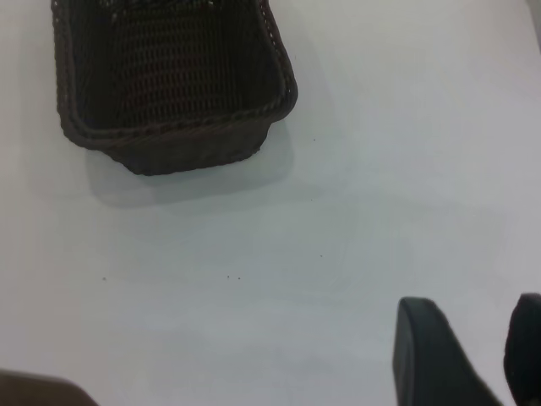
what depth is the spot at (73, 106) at 41.4 cm.
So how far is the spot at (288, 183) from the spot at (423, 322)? 41.1 cm.
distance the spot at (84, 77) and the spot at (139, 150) 10.1 cm.
